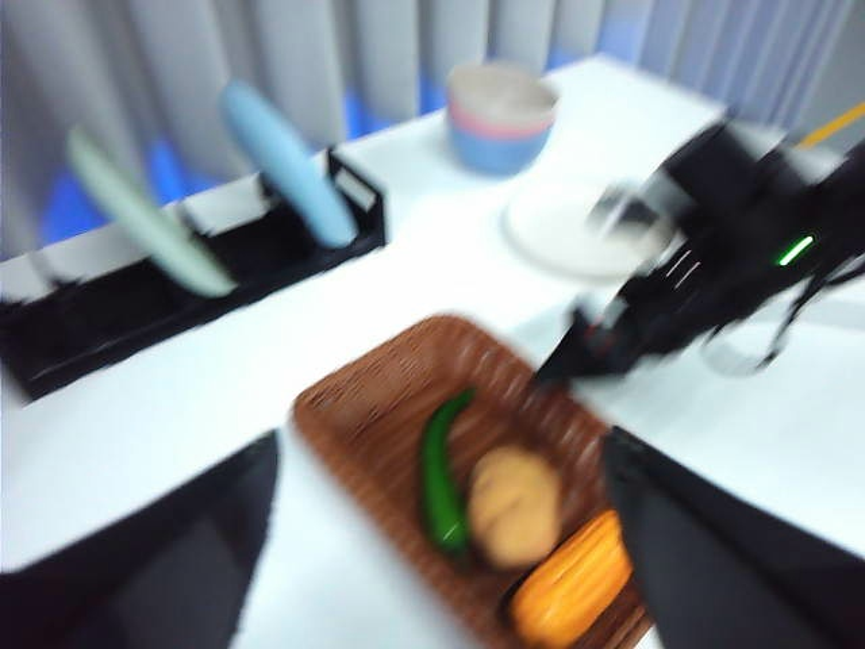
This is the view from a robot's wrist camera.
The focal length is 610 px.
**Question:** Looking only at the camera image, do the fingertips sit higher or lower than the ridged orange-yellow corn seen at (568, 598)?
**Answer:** The fingertips are higher in the camera image.

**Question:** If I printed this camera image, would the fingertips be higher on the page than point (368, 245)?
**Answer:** No.

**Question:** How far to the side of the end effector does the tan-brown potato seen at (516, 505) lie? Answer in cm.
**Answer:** It comes to 5.4 cm to the right.

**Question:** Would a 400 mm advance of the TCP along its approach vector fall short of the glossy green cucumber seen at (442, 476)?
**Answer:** No

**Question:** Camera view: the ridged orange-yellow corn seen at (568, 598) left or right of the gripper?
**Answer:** Confirmed: right.

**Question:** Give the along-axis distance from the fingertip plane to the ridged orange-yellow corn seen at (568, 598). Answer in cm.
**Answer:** 20.1 cm or so.

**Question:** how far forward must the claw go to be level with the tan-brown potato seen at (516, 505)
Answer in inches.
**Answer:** Roughly 10.1 in.

